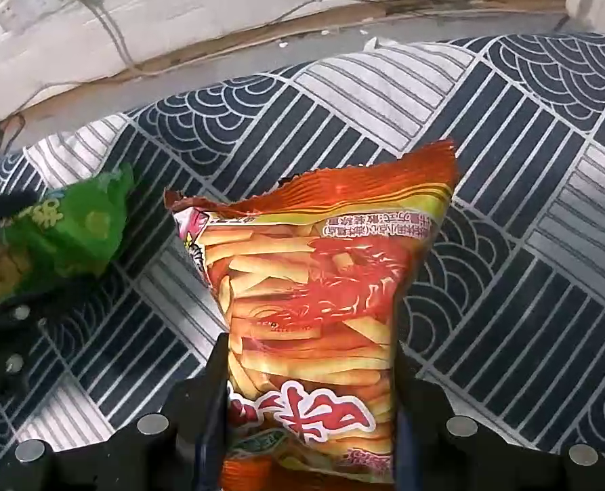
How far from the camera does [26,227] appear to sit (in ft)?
0.633

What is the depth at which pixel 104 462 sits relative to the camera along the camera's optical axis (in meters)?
0.064

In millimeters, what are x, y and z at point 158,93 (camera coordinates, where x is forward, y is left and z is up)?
(801, 302, 319)

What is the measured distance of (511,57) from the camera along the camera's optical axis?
0.633ft

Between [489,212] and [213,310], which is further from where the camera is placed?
[213,310]

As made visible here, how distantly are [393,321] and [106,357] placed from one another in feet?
0.649

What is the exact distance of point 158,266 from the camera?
0.750 feet

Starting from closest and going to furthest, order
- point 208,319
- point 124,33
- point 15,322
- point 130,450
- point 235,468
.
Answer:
point 130,450 < point 235,468 < point 15,322 < point 208,319 < point 124,33

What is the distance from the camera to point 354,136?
0.211 meters

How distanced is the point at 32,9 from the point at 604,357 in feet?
3.183

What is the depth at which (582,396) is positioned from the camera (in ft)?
0.493

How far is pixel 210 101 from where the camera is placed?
230 mm

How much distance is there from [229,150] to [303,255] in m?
0.147

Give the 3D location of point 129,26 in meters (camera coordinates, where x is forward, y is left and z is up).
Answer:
(0.705, 0.349, 0.438)

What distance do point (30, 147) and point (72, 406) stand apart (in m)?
0.191

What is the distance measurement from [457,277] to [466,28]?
0.671m

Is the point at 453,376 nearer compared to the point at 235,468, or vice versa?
the point at 235,468

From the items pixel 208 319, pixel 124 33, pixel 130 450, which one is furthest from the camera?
pixel 124 33

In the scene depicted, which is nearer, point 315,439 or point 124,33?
point 315,439

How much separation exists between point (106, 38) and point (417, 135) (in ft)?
2.610

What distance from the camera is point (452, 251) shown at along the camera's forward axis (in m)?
0.190

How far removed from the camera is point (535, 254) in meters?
0.176

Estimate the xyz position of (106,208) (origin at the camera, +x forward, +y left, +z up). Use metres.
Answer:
(0.206, 0.105, 0.019)
